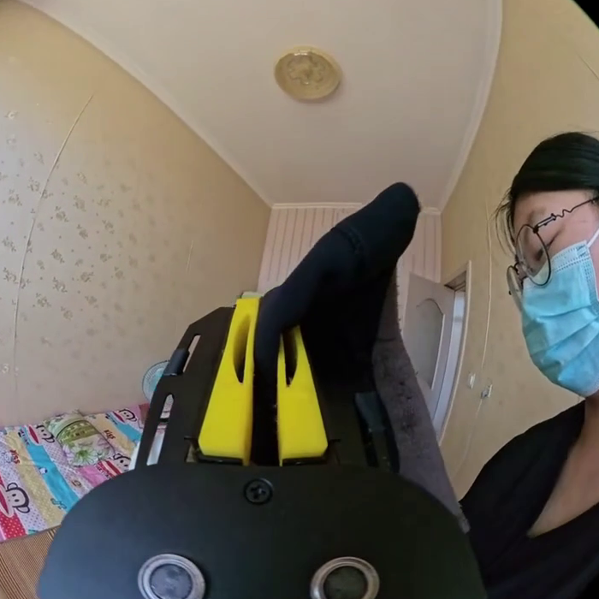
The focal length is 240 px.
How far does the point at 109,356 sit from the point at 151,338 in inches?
18.14

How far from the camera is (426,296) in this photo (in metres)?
2.408

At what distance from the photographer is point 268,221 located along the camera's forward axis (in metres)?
3.685

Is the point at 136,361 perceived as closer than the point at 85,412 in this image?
No

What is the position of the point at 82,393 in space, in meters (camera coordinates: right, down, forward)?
(-1.662, 0.735, 1.298)

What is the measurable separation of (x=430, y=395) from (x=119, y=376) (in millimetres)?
3110

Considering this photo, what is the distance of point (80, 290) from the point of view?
130.9cm

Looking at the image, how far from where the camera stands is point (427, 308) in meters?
2.414

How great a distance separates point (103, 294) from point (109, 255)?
320 millimetres

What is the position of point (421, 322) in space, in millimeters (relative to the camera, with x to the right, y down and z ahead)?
(1293, 232, 2395)

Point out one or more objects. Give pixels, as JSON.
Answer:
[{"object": "cartoon-print striped bedsheet", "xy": [2, 483]}, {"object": "black cloth long pants", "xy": [342, 268]}]

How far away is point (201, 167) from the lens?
7.667ft

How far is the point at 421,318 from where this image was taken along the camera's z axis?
2.392 m

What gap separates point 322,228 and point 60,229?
3.003 m

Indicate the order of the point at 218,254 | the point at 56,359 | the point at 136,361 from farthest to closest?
the point at 218,254 → the point at 136,361 → the point at 56,359

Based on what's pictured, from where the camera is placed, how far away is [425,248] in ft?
9.452

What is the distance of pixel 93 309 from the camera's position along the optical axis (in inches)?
56.00
